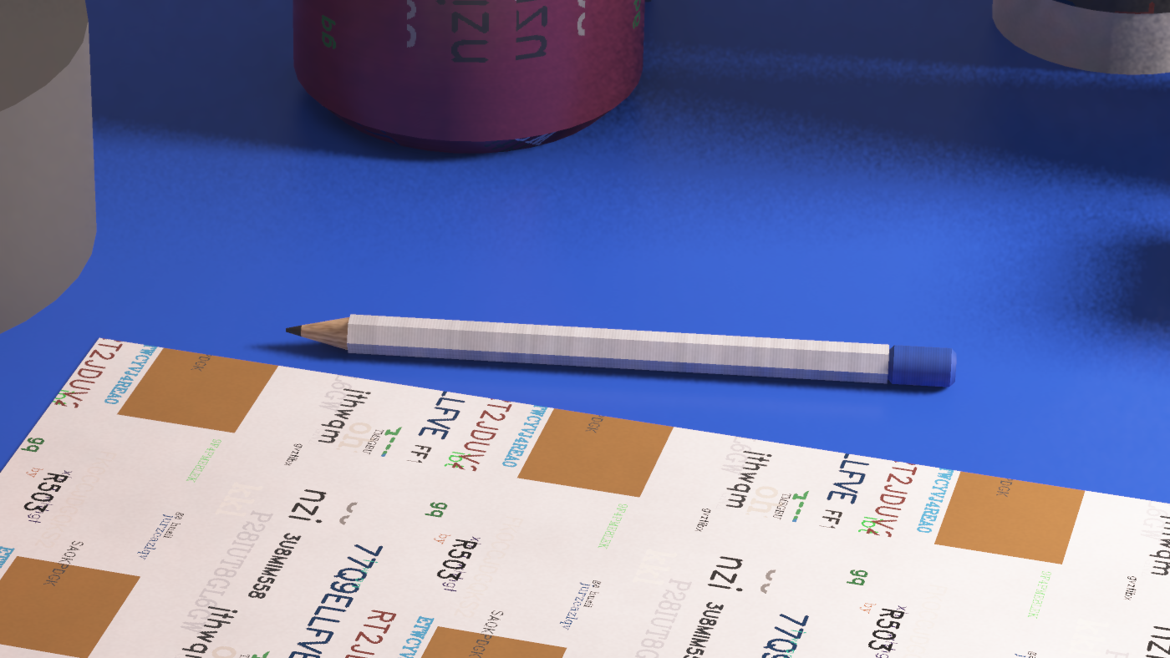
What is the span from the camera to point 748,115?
943 millimetres

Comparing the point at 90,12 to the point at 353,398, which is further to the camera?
the point at 90,12

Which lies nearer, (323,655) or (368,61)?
(323,655)

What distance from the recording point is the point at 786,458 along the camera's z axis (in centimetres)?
81.9

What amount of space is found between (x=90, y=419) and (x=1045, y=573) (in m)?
0.18

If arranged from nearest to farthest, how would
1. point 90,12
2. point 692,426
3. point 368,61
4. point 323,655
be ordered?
1. point 323,655
2. point 692,426
3. point 368,61
4. point 90,12

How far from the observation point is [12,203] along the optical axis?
0.84 meters

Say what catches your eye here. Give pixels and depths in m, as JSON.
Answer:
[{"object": "pencil", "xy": [636, 350], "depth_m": 0.843}]

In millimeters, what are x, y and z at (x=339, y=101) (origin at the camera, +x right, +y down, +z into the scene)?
(-52, -49, 924)

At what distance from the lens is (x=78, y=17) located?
2.847ft

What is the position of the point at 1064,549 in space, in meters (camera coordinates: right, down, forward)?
(0.088, 0.040, 0.793)

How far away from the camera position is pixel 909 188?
0.92 meters

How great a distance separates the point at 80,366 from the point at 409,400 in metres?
0.07

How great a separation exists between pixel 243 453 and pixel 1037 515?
5.87 inches

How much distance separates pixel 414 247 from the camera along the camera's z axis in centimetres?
88.8

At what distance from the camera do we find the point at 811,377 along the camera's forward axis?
2.766 feet

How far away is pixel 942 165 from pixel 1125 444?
0.382 ft

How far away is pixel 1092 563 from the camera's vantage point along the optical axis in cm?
78.9
